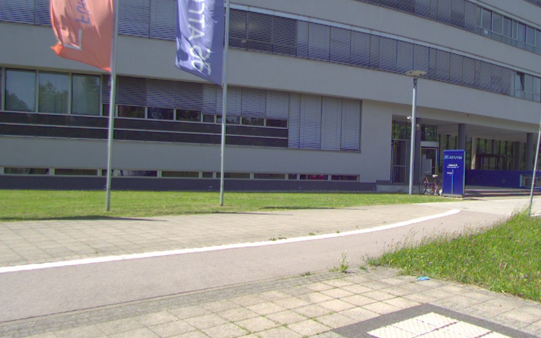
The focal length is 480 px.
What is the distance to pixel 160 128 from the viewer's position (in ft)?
70.8

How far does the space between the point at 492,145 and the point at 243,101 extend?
5410 cm

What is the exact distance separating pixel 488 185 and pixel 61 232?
2446cm

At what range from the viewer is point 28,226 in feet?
27.3

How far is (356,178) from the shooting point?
25.1 metres

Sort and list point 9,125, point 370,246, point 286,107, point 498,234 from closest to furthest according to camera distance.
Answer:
point 370,246
point 498,234
point 9,125
point 286,107

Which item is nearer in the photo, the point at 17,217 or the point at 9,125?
the point at 17,217

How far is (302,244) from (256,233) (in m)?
1.22

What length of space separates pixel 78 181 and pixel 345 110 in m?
13.0

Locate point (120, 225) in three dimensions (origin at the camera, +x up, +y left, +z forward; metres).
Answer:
(-0.96, 2.64, 8.81)

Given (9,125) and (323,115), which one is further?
(323,115)

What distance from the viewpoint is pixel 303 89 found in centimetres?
2320

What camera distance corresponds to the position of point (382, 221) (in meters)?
10.7

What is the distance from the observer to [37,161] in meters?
20.3

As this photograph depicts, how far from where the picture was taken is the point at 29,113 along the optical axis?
20.3 meters

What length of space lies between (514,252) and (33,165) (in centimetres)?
1875

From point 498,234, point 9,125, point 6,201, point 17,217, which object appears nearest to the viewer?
point 498,234

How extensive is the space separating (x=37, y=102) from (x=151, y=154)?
15.9 feet

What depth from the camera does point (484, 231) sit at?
28.3ft

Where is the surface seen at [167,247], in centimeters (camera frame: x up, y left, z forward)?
(-107, 144, 695)

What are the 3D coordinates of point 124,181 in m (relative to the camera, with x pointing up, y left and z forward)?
(-0.50, 6.17, 21.13)

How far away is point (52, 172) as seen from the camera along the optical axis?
67.3 ft

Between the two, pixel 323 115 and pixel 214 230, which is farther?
pixel 323 115
